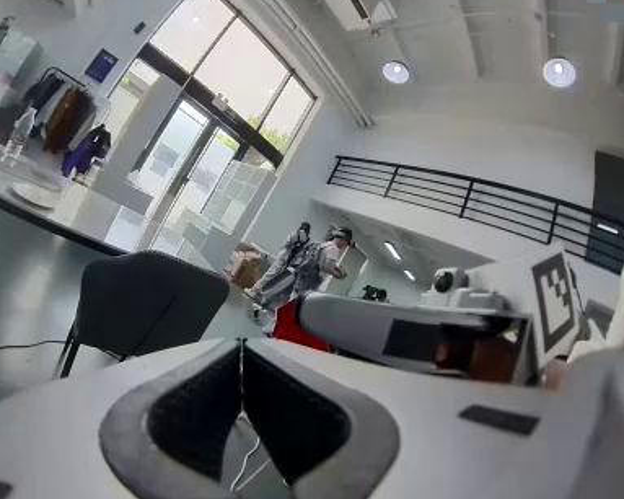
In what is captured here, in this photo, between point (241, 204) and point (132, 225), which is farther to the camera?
point (241, 204)

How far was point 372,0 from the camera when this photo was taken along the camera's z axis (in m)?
2.829

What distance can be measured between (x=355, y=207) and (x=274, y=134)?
2.336 m

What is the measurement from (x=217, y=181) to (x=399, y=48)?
469.1 cm

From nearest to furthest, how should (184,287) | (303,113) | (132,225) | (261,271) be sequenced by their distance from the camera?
(184,287), (132,225), (261,271), (303,113)

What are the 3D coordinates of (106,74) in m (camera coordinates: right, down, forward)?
(-2.707, -2.436, 2.060)

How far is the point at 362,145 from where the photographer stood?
5.733 metres

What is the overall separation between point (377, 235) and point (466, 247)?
240.9 cm

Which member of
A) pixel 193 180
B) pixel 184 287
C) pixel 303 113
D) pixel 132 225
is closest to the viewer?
pixel 184 287

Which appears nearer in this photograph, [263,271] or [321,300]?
[321,300]

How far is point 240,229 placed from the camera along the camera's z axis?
352.0 centimetres

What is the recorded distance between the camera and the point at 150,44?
2.468 m

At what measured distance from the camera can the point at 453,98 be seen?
4.689m

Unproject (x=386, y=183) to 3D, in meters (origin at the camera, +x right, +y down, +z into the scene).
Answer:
(1.605, -1.339, 5.161)

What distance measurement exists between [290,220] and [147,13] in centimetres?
480.7

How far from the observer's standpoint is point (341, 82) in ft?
15.575

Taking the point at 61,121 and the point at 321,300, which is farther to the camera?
the point at 61,121

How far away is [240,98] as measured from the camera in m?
4.024

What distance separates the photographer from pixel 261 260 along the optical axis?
4614 millimetres

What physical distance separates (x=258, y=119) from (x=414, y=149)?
3.340 meters

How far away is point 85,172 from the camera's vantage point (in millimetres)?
2190

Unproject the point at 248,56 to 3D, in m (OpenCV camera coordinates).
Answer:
(-1.031, -3.770, 3.810)

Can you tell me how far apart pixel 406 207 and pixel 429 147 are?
1433mm
